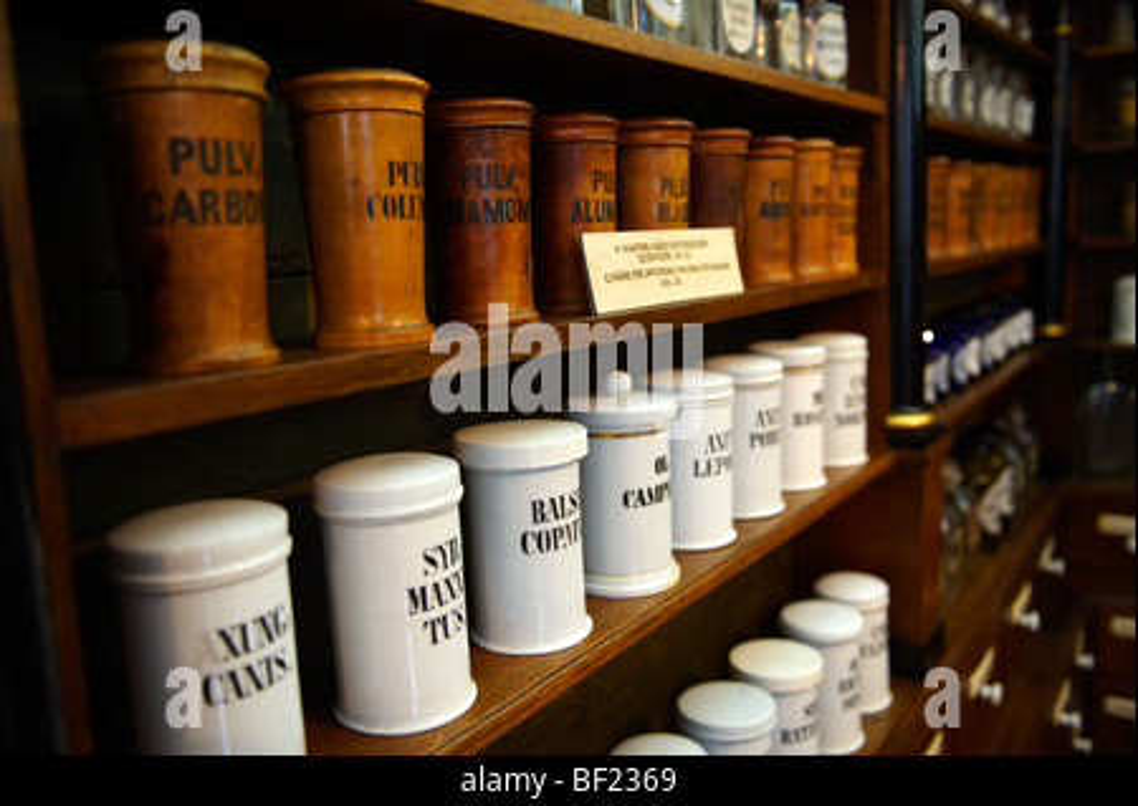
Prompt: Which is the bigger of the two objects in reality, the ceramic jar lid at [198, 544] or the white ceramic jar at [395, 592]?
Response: the white ceramic jar

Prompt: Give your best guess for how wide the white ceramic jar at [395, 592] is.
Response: roughly 0.085 meters

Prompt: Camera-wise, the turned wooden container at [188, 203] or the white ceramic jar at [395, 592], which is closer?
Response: the turned wooden container

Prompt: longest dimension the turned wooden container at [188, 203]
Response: roughly 0.179 meters

